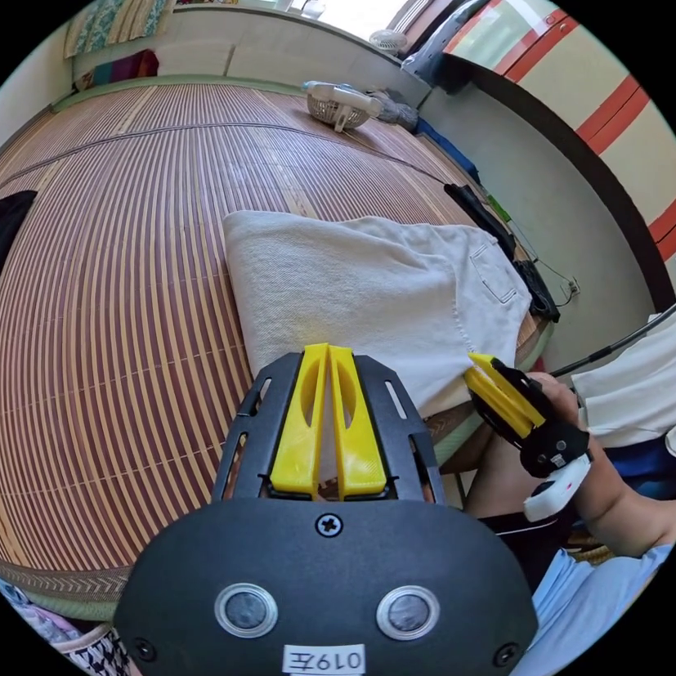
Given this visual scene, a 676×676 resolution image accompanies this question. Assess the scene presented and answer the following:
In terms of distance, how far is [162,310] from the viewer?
21.3cm

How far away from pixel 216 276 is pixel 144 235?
13.8cm

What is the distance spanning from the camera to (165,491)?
0.494 ft

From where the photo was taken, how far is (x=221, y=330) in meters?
0.238

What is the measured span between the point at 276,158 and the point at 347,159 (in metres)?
0.272

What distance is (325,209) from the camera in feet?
1.351

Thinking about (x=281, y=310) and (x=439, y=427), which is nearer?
(x=281, y=310)

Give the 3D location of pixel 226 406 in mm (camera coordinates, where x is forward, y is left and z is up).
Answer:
(212, 115, -70)

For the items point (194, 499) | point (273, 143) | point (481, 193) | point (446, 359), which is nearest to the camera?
point (194, 499)

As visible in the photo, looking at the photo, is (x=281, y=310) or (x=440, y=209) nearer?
(x=281, y=310)

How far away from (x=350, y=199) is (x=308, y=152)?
0.741 ft

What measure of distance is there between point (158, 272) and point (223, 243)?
98 millimetres

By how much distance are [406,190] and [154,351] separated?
827mm

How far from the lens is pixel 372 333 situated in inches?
11.55

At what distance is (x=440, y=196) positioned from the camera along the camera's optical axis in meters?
0.830

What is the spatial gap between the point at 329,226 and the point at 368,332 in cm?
14.2

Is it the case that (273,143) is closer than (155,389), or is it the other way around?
(155,389)

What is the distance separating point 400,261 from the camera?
34.9 centimetres

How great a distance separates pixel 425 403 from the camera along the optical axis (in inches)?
12.08

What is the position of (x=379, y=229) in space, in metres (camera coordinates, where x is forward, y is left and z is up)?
(0.401, -0.079, 0.202)

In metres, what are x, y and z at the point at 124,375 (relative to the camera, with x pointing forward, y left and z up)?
(0.170, 0.218, -0.037)

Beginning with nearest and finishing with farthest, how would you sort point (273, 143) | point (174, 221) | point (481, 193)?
point (174, 221), point (273, 143), point (481, 193)

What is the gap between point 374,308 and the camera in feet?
0.988
